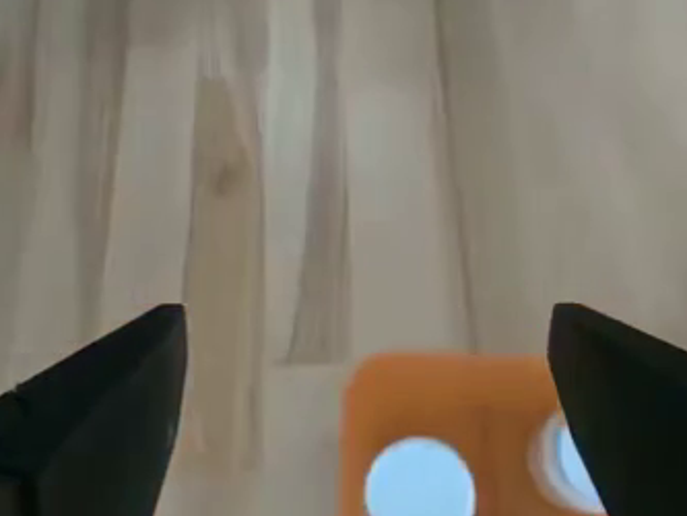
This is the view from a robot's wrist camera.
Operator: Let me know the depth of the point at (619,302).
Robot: 312 millimetres.
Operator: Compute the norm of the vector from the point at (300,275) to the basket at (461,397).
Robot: 96 millimetres.
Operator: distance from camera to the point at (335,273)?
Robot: 334 millimetres.
